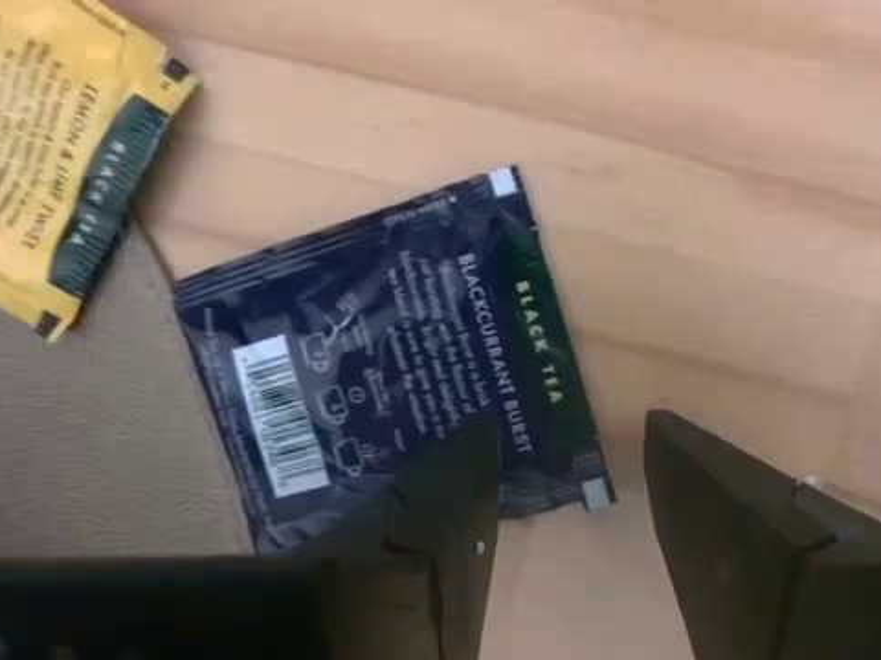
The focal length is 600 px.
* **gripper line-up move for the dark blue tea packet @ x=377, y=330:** Left by 1.5 inches, up by 0.6 inches
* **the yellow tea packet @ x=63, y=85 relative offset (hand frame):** Left by 4.0 inches, up by 2.4 inches, forward by 1.2 inches
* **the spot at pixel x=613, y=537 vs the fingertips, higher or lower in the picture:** Lower
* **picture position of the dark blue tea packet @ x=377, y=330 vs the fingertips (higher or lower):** Higher
